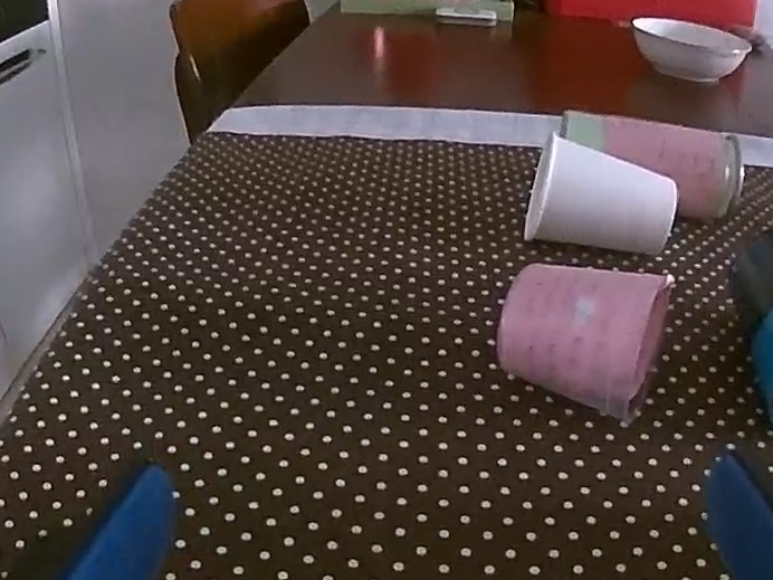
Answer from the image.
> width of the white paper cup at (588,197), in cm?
5.9cm, roughly.
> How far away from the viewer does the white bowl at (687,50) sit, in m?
0.836m from the camera.
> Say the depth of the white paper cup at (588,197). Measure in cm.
Roughly 42.4cm.
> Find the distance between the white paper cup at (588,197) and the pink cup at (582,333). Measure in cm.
Best guess: 14.8cm.
